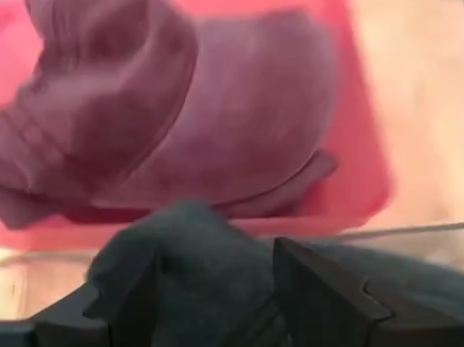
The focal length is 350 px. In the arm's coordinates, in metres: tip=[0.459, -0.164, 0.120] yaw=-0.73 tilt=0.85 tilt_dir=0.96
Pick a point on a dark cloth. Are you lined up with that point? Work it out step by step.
Dark cloth: at (206, 283)
Spot straight below the gripper: (220, 255)
Offset right in the image ≈ -0.005 m
Offset up in the image ≈ -0.008 m
Image right, in the arm's axes = (cos(yaw), sin(yaw)) = (cos(-0.73), sin(-0.73)) = (0.745, -0.667)
Image up, in the arm's axes = (-sin(yaw), cos(yaw)) = (0.667, 0.745)
Move = offset right × image right + offset up × image up = -0.005 × (0.745, -0.667) + (-0.008) × (0.667, 0.745) = (-0.009, -0.003) m
Goal = tip + move = (0.459, -0.164) + (-0.009, -0.003) = (0.450, -0.167) m
Length of the move = √((-0.009)² + (-0.003)²) = 0.009 m
Lined up (within 0.02 m)? 0.009 < 0.02, so yes
